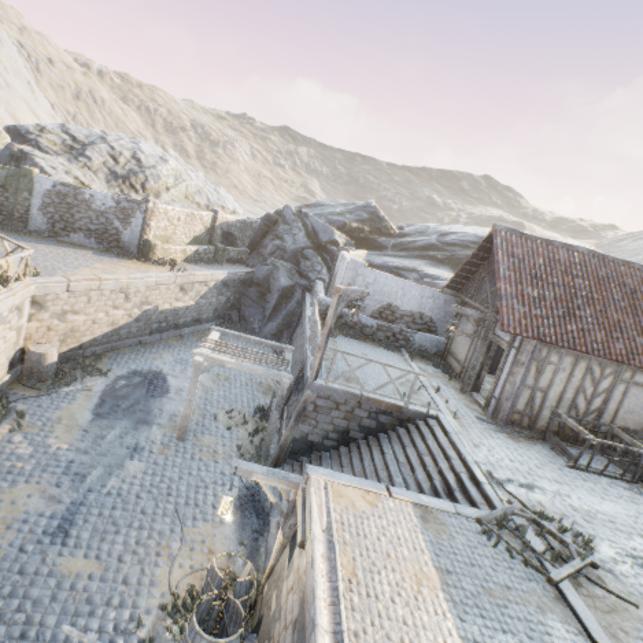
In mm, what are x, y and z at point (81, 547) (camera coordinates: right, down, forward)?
(-5235, 4897, 9449)

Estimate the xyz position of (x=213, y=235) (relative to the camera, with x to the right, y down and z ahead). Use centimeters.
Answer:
(-713, -568, 2787)

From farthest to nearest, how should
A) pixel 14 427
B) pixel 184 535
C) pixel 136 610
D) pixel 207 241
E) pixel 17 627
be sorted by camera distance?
pixel 207 241
pixel 14 427
pixel 184 535
pixel 136 610
pixel 17 627

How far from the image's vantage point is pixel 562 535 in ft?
31.6

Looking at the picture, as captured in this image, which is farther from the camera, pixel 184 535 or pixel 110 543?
pixel 184 535

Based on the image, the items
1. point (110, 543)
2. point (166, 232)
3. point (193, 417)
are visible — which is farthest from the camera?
point (166, 232)

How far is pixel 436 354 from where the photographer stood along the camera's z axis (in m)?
20.0

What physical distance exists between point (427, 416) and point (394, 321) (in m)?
7.16

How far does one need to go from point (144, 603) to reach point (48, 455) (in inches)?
206

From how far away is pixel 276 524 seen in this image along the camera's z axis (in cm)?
1181

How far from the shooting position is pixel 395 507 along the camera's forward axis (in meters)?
8.77

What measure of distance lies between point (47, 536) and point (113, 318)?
10551mm

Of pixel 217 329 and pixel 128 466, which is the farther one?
pixel 217 329

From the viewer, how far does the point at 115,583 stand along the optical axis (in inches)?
353

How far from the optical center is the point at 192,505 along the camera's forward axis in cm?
1171

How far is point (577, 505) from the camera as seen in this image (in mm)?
11096

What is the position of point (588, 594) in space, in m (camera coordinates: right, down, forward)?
(4.46, 4.56, 8.15)

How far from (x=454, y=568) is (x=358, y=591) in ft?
6.56

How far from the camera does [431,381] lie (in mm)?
16850

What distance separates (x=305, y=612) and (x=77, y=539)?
19.0 ft

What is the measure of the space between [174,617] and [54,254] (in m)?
16.2

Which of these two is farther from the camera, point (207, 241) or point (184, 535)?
point (207, 241)

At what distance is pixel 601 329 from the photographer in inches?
570
